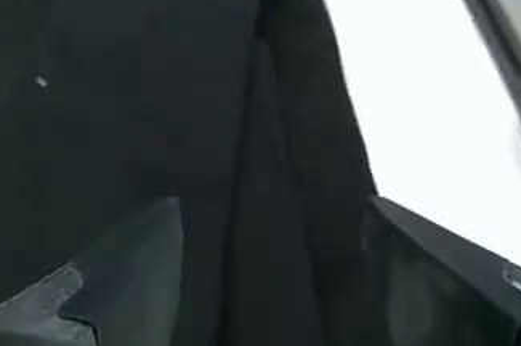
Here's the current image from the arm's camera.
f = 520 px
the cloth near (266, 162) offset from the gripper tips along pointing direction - 12.9 centimetres
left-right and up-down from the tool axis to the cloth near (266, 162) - 1.0 centimetres to the right, 4.1 centimetres down
